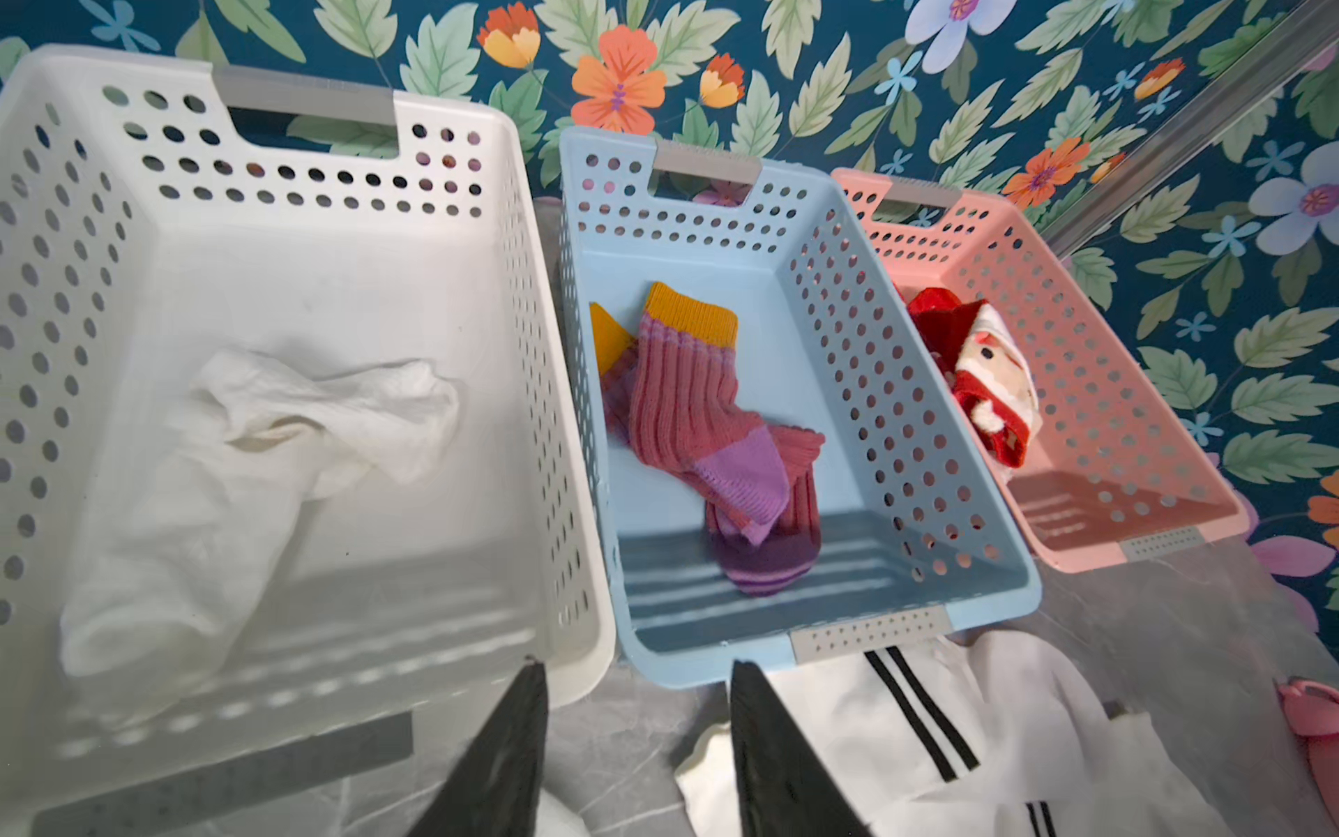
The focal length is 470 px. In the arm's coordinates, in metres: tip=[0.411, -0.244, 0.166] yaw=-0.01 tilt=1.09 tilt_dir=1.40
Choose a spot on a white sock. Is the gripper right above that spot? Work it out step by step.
White sock: pixel (290, 420)
Spot straight below the gripper: (552, 727)
Gap right in the picture ≈ -0.131 m
Gap up in the picture ≈ 0.105 m
Picture right, in the arm's axes = (cos(yaw), sin(yaw)) = (cos(-0.01), sin(-0.01)) = (1.000, -0.010)
Picture up, in the arm's axes = (-sin(yaw), cos(yaw)) = (0.010, 1.000)
Move = gap right × picture right + gap up × picture up = -0.131 × (1.000, -0.010) + 0.105 × (0.010, 1.000) = (-0.130, 0.106) m
Target = tip + move = (0.411, -0.244) + (-0.130, 0.106) = (0.281, -0.138) m
Length of the move = √((-0.130)² + 0.106²) = 0.168 m
Lined up (within 0.02 m)? 0.168 ≥ 0.02, so no
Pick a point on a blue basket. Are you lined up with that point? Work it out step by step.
Blue basket: pixel (856, 289)
Spot straight below the gripper: (552, 727)
Gap right in the picture ≈ 0.175 m
Gap up in the picture ≈ 0.241 m
Picture right, in the arm's axes = (cos(yaw), sin(yaw)) = (cos(-0.01), sin(-0.01)) = (1.000, -0.010)
Picture up, in the arm's axes = (-sin(yaw), cos(yaw)) = (0.010, 1.000)
Move = gap right × picture right + gap up × picture up = 0.175 × (1.000, -0.010) + 0.241 × (0.010, 1.000) = (0.177, 0.239) m
Target = tip + move = (0.411, -0.244) + (0.177, 0.239) = (0.588, -0.005) m
Length of the move = √(0.177² + 0.239²) = 0.297 m
Lined up (within 0.02 m)? 0.297 ≥ 0.02, so no
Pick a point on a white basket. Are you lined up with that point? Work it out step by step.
White basket: pixel (328, 180)
Spot straight below the gripper: (552, 727)
Gap right in the picture ≈ -0.166 m
Gap up in the picture ≈ 0.255 m
Picture right, in the arm's axes = (cos(yaw), sin(yaw)) = (cos(-0.01), sin(-0.01)) = (1.000, -0.010)
Picture up, in the arm's axes = (-sin(yaw), cos(yaw)) = (0.010, 1.000)
Move = gap right × picture right + gap up × picture up = -0.166 × (1.000, -0.010) + 0.255 × (0.010, 1.000) = (-0.163, 0.257) m
Target = tip + move = (0.411, -0.244) + (-0.163, 0.257) = (0.248, 0.013) m
Length of the move = √((-0.163)² + 0.257²) = 0.304 m
Lined up (within 0.02 m)? 0.304 ≥ 0.02, so no
